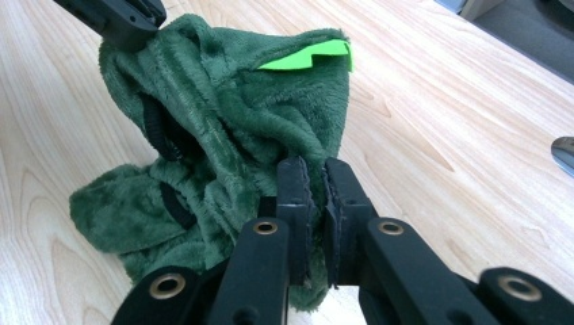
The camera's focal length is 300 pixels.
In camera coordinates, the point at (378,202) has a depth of 0.230 m.
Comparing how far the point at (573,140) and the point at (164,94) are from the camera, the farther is the point at (573,140).
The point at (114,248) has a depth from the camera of 0.181 m.
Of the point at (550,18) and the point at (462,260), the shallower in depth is the point at (462,260).
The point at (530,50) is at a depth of 1.248 m.
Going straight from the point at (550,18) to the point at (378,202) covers 1.530 m.
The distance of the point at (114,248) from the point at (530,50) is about 1.653 m.
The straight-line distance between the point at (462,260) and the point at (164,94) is 0.223 m.
